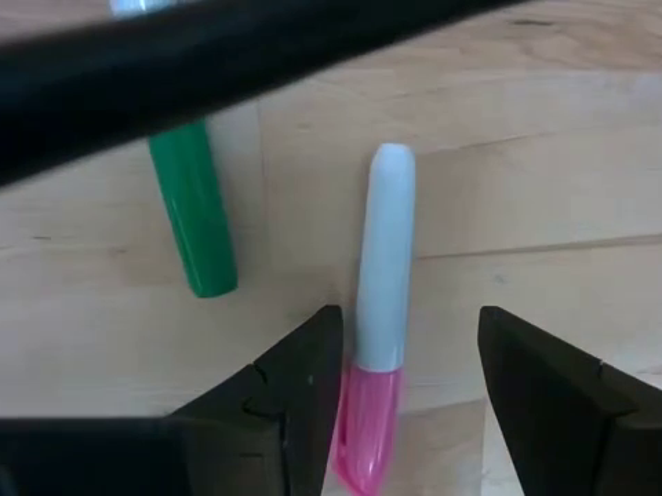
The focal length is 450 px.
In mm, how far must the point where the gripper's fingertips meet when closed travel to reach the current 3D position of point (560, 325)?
39

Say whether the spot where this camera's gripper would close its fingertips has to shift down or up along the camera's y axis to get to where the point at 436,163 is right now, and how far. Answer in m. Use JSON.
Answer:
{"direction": "up", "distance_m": 0.038}

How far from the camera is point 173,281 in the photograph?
9.2 centimetres

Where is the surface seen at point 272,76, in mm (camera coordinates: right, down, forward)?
(-11, -31, 83)

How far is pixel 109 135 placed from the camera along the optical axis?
7.9 centimetres

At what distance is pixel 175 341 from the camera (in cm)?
9.6

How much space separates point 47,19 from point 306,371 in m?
0.072

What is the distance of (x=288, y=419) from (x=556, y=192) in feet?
0.261

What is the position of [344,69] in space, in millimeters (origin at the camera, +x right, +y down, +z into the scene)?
(3, -34, 85)

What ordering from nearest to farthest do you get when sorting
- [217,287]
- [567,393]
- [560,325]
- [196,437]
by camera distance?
[196,437] < [567,393] < [217,287] < [560,325]

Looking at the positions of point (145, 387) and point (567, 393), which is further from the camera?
point (145, 387)

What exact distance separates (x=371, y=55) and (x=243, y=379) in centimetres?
6.3

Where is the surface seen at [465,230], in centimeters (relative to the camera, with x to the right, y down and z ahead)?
(3.0, -0.4, 9.7)

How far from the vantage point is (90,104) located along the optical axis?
0.076 m

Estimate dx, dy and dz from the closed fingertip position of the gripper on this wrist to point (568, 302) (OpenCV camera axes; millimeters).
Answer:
(40, -6, 1)

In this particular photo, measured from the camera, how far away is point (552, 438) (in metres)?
0.070

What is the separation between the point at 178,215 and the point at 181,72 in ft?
0.079

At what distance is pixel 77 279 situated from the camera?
90mm

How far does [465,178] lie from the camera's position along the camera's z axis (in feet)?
0.310

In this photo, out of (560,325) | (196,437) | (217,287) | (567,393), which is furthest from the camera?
(560,325)

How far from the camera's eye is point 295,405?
6.5 cm

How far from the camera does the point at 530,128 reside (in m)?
0.095

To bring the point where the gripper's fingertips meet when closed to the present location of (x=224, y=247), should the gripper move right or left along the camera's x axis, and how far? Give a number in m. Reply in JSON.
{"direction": "left", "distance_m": 0.041}

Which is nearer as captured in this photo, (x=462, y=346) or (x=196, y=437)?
(x=196, y=437)

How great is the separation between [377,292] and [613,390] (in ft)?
0.152

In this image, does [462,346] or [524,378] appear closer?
[524,378]

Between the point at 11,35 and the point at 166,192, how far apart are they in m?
0.034
